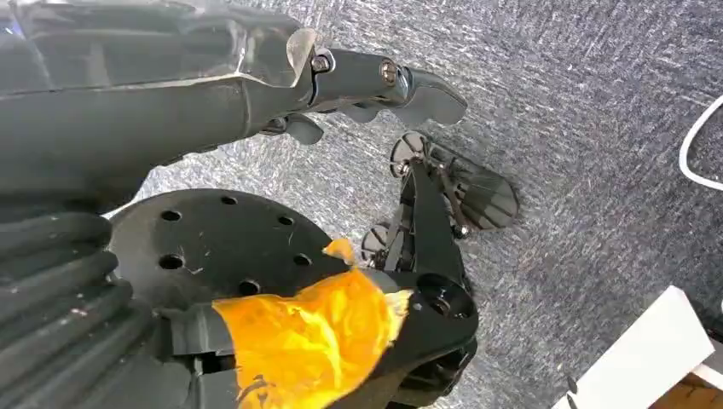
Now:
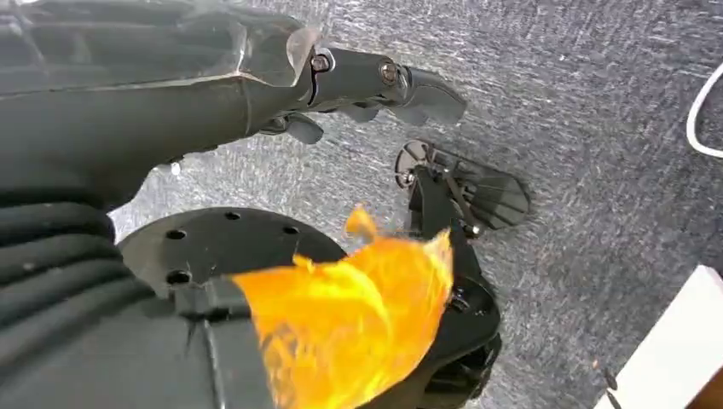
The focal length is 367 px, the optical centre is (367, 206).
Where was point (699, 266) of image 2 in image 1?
[670, 286]
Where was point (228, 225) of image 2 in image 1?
[224, 210]
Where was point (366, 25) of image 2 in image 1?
[378, 8]
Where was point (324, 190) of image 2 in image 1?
[317, 170]
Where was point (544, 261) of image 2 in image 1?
[525, 265]
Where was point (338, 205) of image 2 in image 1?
[330, 187]
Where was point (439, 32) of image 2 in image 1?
[451, 25]
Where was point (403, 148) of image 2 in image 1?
[401, 138]
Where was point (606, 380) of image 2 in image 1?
[568, 383]
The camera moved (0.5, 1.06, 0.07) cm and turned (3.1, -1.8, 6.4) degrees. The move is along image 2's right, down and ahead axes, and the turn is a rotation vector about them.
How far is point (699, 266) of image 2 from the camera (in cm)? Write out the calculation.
In image 1: (670, 286)
Lens distortion: small
Corrected for the turn = (670, 286) rotated by (-3.1, 1.8, -6.4) degrees = (702, 273)
Parallax in y = 273 - 266 = 7 px, too small to triangulate
Depth ≈ 47.8 cm
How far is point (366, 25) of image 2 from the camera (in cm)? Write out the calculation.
In image 1: (378, 8)
Lens distortion: small
Corrected for the turn = (378, 8) rotated by (-3.1, 1.8, -6.4) degrees = (369, 32)
Parallax in y = 32 - 25 = 7 px, too small to triangulate
Depth ≈ 64.1 cm
